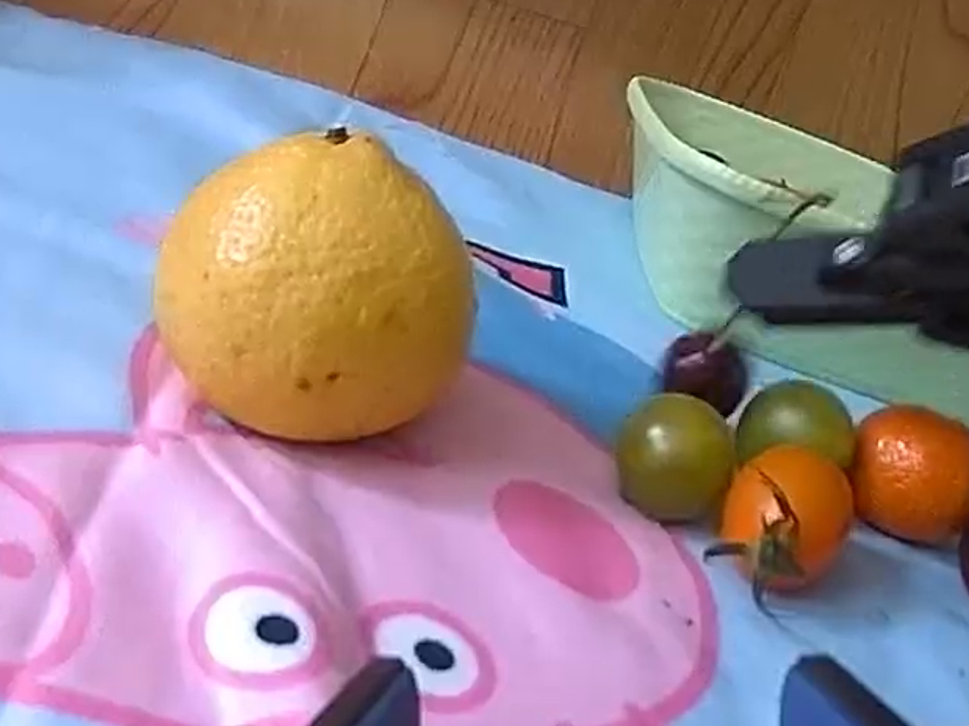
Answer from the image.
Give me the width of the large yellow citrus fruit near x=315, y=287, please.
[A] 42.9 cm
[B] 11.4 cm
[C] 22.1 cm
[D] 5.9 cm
D
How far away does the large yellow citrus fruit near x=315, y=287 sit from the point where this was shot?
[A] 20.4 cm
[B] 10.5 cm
A
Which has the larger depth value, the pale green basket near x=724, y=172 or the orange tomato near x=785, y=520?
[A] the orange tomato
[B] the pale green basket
B
